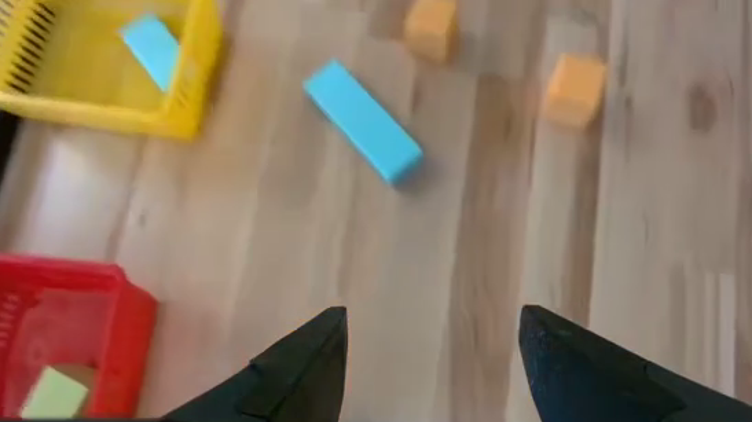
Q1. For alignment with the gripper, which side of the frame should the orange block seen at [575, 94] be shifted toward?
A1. left

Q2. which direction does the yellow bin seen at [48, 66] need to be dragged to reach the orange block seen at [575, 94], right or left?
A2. right

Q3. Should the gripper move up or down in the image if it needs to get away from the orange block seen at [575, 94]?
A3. down

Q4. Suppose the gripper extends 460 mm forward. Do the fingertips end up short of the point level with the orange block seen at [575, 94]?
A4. no

